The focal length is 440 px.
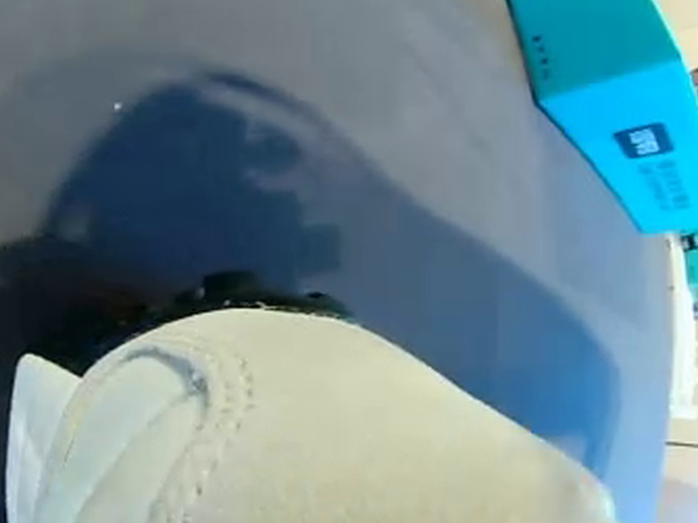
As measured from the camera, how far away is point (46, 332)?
0.323ft

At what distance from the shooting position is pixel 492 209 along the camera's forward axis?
0.247 m

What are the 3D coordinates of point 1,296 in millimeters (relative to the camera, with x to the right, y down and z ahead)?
(-93, 5, 92)

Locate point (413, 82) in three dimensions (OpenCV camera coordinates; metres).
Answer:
(0.037, -0.096, 0.220)

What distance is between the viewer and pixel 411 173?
0.203 meters

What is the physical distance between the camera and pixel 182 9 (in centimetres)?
14.2

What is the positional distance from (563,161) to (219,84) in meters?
0.306

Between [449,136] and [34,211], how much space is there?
0.654ft

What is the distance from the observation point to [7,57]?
99mm

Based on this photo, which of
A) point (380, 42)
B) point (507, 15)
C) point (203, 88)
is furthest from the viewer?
point (507, 15)

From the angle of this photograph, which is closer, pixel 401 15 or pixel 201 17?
pixel 201 17

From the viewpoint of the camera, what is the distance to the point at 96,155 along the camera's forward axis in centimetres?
11.6

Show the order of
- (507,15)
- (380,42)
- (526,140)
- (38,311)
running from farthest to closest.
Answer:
1. (507,15)
2. (526,140)
3. (380,42)
4. (38,311)

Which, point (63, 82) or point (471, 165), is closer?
point (63, 82)

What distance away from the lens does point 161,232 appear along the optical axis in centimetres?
12.5

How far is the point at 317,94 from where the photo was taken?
175 mm

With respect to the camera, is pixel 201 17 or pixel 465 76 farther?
pixel 465 76

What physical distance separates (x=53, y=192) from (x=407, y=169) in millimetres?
149

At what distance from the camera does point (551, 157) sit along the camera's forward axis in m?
0.326

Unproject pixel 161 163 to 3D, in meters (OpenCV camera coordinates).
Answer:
(-0.058, -0.033, 0.129)

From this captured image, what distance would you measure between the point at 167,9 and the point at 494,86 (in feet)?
0.734

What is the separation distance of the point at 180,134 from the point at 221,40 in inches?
1.89

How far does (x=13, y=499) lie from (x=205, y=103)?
0.140 metres
